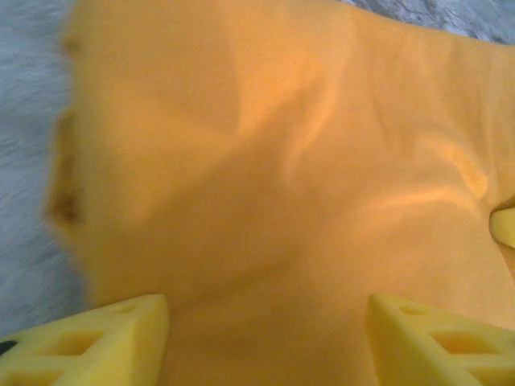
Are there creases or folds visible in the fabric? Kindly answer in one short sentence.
Yes, the fabric has visible creases and folds.

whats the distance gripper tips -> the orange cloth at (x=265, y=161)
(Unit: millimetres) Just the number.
62

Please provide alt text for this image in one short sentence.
Yellow gripper fingers are positioned over an orange cloth lying on a grey surface.

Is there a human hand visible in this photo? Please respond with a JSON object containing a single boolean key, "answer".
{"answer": false}

